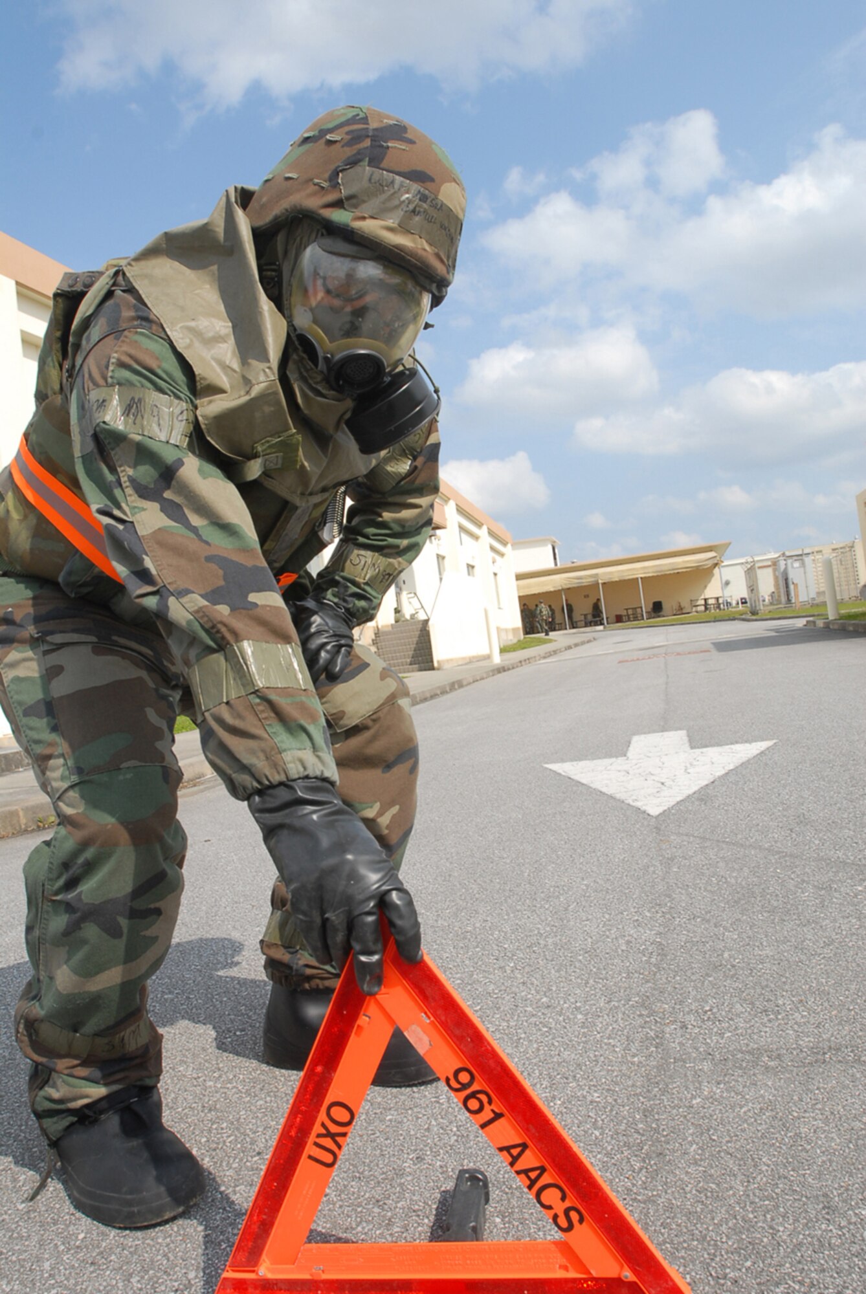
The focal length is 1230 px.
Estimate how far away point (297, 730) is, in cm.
136.4
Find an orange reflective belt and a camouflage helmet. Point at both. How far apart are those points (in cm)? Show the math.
Orange reflective belt: at (74, 511), depth ≈ 169.3 cm
Camouflage helmet: at (370, 191), depth ≈ 160.5 cm
Difference in the image plane ≈ 58.1 cm
Depth difference = 169.3 - 160.5 = 8.8 cm
Total distance = √(difference in the image plane² + depth difference²) = √(58.1² + 8.8²) = 58.8 cm
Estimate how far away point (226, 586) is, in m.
1.411
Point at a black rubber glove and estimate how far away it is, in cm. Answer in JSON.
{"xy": [335, 876], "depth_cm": 126.0}
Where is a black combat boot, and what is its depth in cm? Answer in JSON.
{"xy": [304, 1026], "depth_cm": 187.3}
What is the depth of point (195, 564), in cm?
141.9
